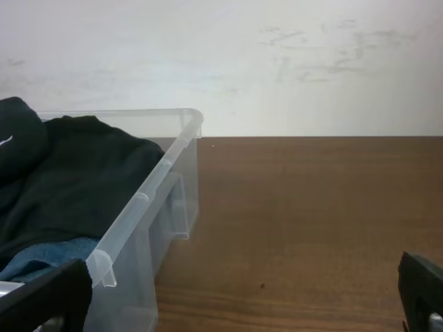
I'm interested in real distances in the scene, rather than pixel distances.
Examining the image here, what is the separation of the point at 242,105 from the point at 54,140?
1.253 feet

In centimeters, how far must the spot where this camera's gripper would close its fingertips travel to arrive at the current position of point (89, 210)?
16.5

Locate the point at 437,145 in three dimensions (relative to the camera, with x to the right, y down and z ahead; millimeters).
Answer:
(402, -39, 538)

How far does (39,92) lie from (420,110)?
0.79m

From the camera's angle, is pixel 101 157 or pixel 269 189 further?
pixel 269 189

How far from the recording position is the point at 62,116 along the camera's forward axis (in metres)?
0.40

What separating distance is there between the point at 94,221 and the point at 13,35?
23.74 inches

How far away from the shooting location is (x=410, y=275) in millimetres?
83

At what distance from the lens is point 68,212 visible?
223 millimetres

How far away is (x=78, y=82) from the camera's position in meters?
0.65

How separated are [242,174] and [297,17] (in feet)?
0.96

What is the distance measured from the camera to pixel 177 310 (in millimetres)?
284

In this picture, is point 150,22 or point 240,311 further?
point 150,22

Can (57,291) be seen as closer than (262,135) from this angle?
Yes

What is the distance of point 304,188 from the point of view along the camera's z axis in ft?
1.47

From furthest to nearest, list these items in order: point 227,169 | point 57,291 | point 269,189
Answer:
point 227,169, point 269,189, point 57,291

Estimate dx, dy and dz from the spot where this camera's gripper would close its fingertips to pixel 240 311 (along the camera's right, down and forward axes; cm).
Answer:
(1.4, 10.1, 18.2)

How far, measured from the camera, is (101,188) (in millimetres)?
244

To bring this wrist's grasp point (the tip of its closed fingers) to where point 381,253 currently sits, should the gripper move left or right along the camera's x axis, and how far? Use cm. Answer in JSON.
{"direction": "right", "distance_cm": 17.4}

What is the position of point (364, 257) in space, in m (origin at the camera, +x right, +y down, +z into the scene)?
(0.156, 0.100, 0.320)

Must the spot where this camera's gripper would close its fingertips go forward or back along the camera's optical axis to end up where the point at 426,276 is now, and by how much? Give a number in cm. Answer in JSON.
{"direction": "back", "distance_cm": 2.1}

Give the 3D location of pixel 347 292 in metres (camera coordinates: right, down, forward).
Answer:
(0.122, 0.123, 0.283)

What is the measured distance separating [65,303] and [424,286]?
0.09 m

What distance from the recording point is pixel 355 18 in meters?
0.50

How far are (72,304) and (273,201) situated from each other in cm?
36.2

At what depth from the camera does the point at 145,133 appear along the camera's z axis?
39.4 centimetres

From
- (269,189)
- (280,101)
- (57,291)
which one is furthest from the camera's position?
(280,101)
